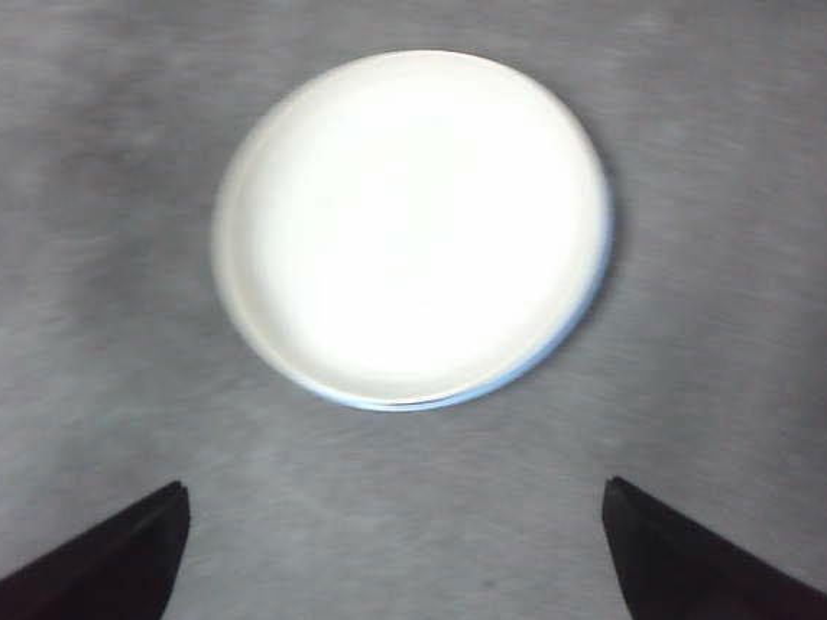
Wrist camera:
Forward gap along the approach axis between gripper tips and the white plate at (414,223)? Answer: 10.8 inches
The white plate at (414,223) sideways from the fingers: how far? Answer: Right by 0.4 inches
